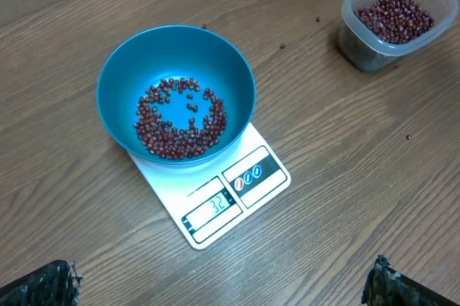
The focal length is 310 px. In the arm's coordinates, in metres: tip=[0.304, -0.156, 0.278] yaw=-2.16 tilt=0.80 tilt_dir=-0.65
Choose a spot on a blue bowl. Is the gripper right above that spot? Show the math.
Blue bowl: at (175, 51)
Going straight down, the gripper lands at: (205, 278)
Error right in the image ≈ -0.044 m
Error up in the image ≈ 0.259 m
Image right, in the arm's axes = (cos(yaw), sin(yaw)) = (cos(-2.16), sin(-2.16)) = (-0.556, -0.831)
Image up, in the arm's axes = (-sin(yaw), cos(yaw)) = (0.831, -0.556)
Move = error right * image right + error up * image up = -0.044 * (-0.556, -0.831) + 0.259 * (0.831, -0.556) = (0.240, -0.107) m
Target = tip + move = (0.304, -0.156) + (0.240, -0.107) = (0.544, -0.263) m
Distance to move = sqrt(0.240^2 + (-0.107)^2) = 0.263 m
Lined up (within 0.02 m)? 0.263 >= 0.02, so no
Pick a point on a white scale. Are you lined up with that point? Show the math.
White scale: at (210, 193)
Going straight down, the gripper lands at: (205, 278)
Error right in the image ≈ 0.004 m
Error up in the image ≈ 0.099 m
Image right, in the arm's axes = (cos(yaw), sin(yaw)) = (cos(-2.16), sin(-2.16)) = (-0.556, -0.831)
Image up, in the arm's axes = (-sin(yaw), cos(yaw)) = (0.831, -0.556)
Move = error right * image right + error up * image up = 0.004 * (-0.556, -0.831) + 0.099 * (0.831, -0.556) = (0.080, -0.058) m
Target = tip + move = (0.304, -0.156) + (0.080, -0.058) = (0.384, -0.214) m
Distance to move = sqrt(0.080^2 + (-0.058)^2) = 0.099 m
Lined up (within 0.02 m)? 0.099 >= 0.02, so no
